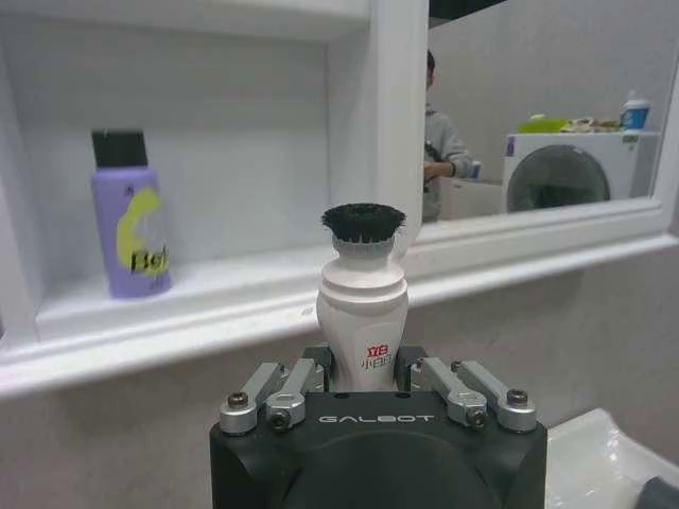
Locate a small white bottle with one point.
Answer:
(362, 318)

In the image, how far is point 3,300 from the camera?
0.247m

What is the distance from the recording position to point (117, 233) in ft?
0.916

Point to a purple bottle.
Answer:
(132, 229)

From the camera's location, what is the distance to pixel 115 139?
0.902 feet
